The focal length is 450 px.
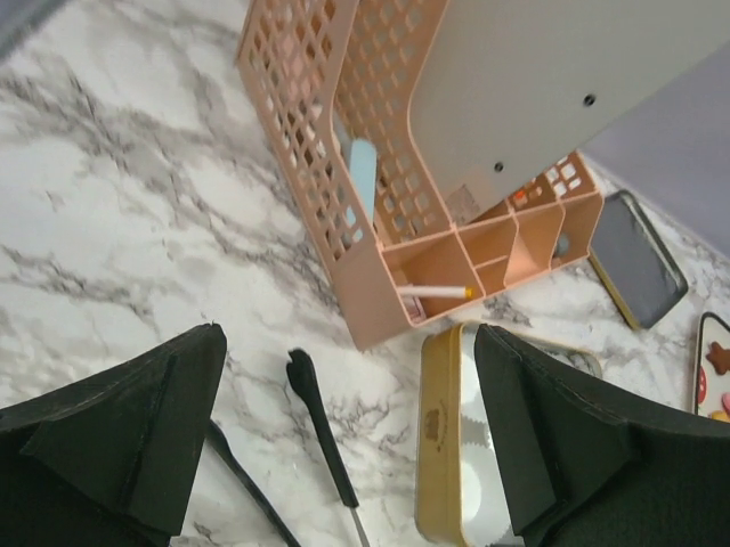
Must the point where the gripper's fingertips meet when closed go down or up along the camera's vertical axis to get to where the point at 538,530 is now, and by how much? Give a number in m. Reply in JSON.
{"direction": "down", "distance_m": 0.035}

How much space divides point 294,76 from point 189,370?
31.4 cm

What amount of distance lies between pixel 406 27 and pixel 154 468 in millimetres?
369

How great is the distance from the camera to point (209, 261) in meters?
0.36

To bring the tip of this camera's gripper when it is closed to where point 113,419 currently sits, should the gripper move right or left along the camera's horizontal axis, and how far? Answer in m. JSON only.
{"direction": "left", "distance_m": 0.042}

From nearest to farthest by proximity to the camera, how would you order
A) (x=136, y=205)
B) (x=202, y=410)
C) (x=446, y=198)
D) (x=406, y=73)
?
(x=202, y=410) < (x=136, y=205) < (x=406, y=73) < (x=446, y=198)

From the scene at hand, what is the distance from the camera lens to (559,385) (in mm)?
90

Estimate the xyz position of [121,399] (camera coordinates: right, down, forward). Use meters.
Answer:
(-0.048, 0.024, 0.087)

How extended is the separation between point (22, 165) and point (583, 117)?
16.66 inches

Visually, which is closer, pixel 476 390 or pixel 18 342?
pixel 18 342

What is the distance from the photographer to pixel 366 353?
0.40m

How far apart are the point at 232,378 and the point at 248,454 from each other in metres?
0.06

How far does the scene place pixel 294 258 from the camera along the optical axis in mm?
401

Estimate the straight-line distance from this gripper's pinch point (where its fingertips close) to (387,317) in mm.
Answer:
199

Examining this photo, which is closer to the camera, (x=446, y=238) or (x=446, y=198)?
(x=446, y=238)

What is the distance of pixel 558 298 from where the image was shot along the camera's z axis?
1.800 feet

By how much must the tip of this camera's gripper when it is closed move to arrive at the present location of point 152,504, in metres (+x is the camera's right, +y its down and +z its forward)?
(-0.042, 0.032, -0.050)

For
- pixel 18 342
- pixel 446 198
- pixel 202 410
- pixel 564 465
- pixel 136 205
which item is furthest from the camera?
pixel 446 198

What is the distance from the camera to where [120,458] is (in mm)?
86

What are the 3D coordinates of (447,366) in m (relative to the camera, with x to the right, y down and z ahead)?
(0.068, 0.075, 0.384)

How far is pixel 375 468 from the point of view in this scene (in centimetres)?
36.8

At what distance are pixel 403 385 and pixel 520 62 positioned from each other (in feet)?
0.95

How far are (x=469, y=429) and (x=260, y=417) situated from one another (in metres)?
0.18

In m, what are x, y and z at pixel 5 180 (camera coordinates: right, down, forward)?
(-0.260, -0.070, 0.315)

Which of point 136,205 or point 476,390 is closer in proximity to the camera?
point 136,205

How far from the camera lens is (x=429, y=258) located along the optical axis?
410mm

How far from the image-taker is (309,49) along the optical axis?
34.7 centimetres
